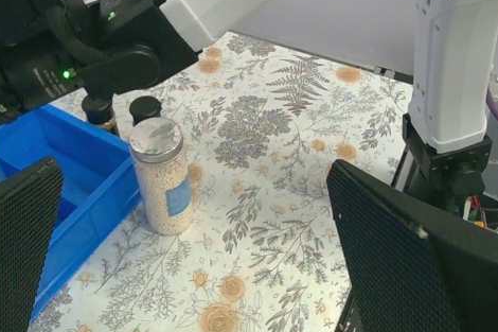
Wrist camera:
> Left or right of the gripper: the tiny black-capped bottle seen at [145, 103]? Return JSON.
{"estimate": "left"}
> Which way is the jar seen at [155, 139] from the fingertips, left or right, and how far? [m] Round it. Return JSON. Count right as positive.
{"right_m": -0.05}
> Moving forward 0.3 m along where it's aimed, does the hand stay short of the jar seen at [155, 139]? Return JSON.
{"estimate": false}
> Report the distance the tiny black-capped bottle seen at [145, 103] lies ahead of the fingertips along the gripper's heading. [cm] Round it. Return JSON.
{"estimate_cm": 30}
